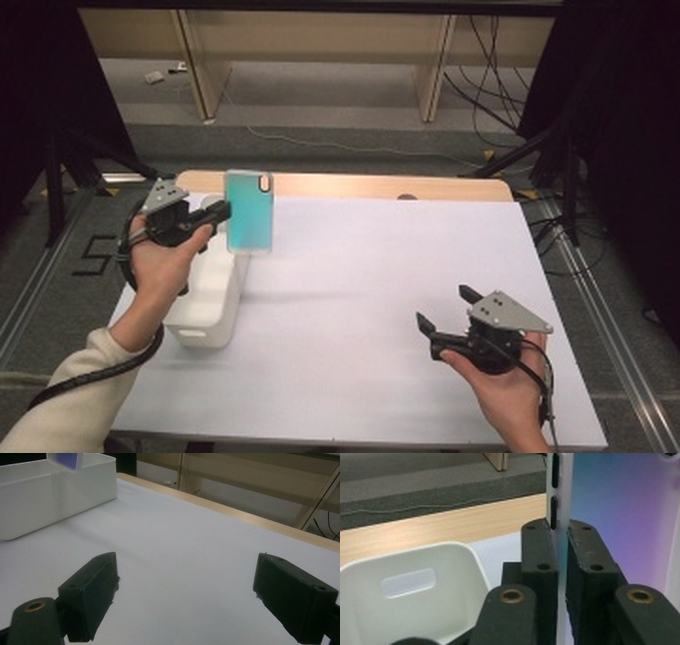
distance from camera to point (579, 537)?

The camera sees point (579, 537) at a depth of 0.099 m.

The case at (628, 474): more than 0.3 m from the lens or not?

No.

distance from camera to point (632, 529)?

Point (632, 529) is at a depth of 0.163 m.

